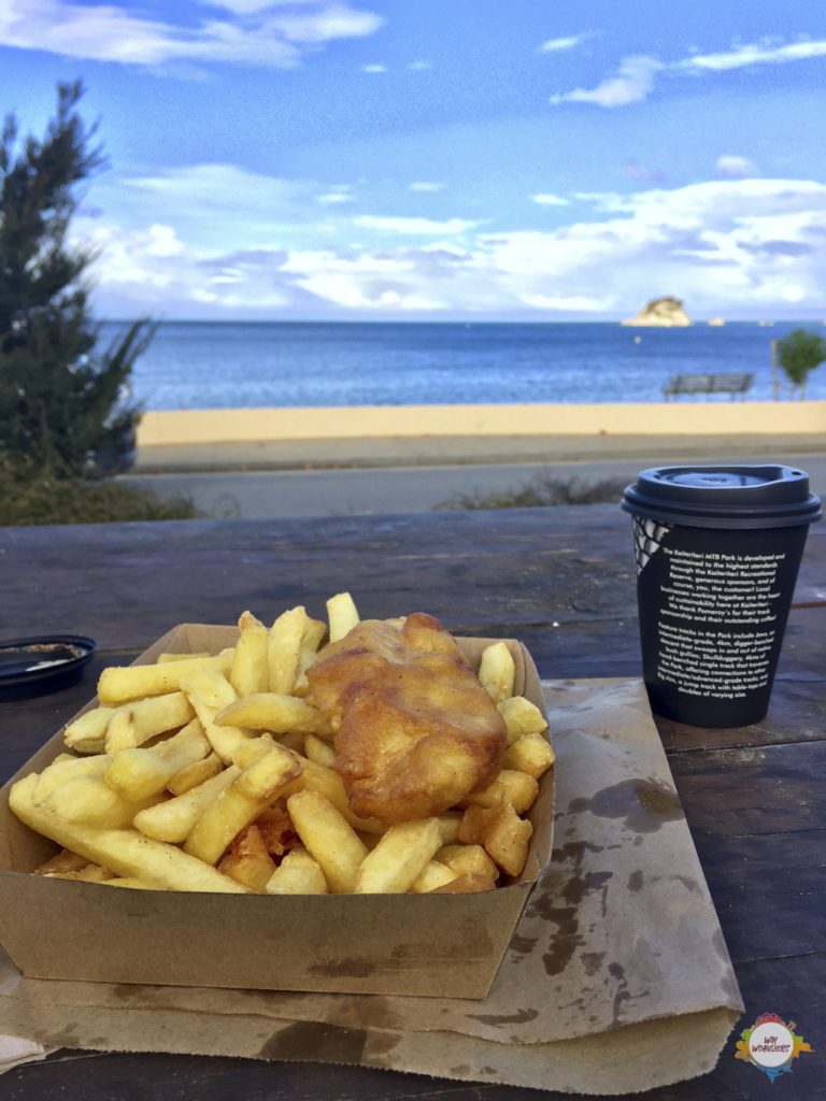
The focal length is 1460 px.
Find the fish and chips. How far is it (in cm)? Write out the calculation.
Location: (300, 766)
Edges: (13, 791), (546, 743)
Size in pixels = sqrt((546 - 13)^2 + (791 - 743)^2) = 535 px
True size ≈ 18.3 cm
Depth = focal length * true size / size in pixels = 1460 * 18.3 / 535 = 49.9 cm
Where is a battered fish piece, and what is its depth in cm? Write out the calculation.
Location: (406, 718)
Edges: (359, 624), (450, 806)
Size in pixels = sqrt((450 - 359)^2 + (806 - 624)^2) = 203 px
True size ≈ 7.0 cm
Depth = focal length * true size / size in pixels = 1460 * 7.0 / 203 = 50.3 cm
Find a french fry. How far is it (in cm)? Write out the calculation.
Location: (119, 847)
Edges: (9, 804), (244, 891)
Size in pixels = sqrt((244 - 9)^2 + (891 - 804)^2) = 251 px
True size ≈ 8.3 cm
Depth = focal length * true size / size in pixels = 1460 * 8.3 / 251 = 48.3 cm
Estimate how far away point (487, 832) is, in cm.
49.7
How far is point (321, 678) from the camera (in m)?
0.523
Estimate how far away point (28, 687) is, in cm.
69.4
